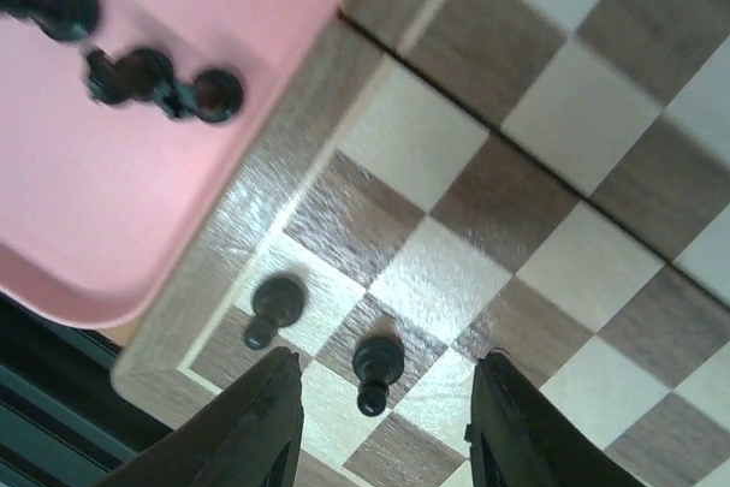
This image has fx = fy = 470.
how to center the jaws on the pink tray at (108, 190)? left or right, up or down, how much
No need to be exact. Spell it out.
left ten centimetres, up one centimetre
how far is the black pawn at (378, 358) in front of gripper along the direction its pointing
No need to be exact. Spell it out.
three centimetres
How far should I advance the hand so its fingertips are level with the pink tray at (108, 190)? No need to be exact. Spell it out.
eight centimetres
